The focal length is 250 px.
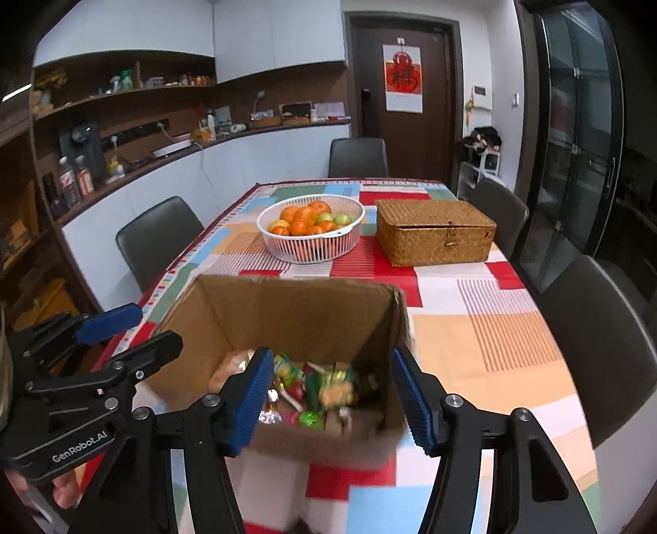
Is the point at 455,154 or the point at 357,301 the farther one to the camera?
the point at 455,154

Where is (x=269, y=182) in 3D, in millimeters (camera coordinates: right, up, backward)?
(-510, 830, -1922)

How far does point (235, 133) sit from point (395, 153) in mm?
1441

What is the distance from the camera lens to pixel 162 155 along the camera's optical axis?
1.070 m

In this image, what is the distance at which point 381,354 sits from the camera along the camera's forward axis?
11.84 inches

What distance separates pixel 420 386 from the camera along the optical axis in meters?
0.087

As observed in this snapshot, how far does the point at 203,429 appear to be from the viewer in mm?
60

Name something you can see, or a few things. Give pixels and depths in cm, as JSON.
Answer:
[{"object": "closed woven basket", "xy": [435, 231], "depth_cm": 46.6}, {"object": "open cardboard box", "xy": [287, 316], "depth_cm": 28.6}, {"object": "patchwork cloth", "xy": [485, 328], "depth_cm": 36.5}]

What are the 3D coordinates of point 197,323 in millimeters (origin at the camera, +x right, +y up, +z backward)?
(-161, -49, -271)

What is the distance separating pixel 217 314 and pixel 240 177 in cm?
185.5

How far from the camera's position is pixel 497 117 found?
142.4 centimetres

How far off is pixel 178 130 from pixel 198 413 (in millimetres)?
2232

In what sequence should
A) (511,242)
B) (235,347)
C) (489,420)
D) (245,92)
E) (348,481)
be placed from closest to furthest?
(489,420) → (348,481) → (235,347) → (511,242) → (245,92)

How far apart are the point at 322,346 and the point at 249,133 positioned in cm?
197.2

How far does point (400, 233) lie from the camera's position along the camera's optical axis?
1.535ft

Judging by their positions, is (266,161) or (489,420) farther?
(266,161)

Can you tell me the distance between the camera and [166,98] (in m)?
1.220

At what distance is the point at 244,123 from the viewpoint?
1.846 m
